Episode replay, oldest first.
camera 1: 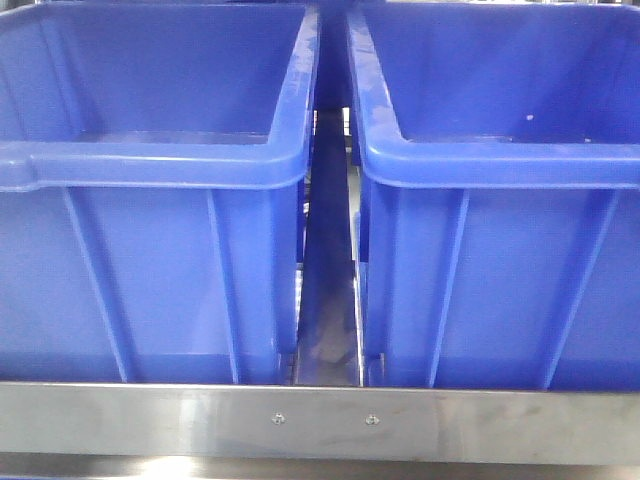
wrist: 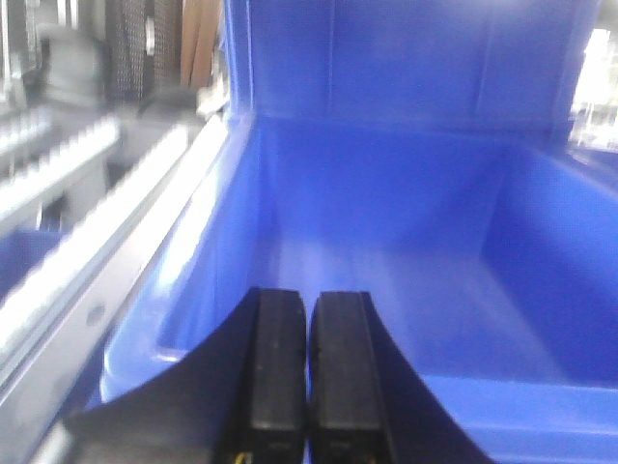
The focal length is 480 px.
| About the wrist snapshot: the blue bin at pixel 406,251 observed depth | 64.1 cm |
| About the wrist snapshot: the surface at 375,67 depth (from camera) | 58.1 cm |
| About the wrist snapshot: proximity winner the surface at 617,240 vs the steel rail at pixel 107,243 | The surface at 617,240 |
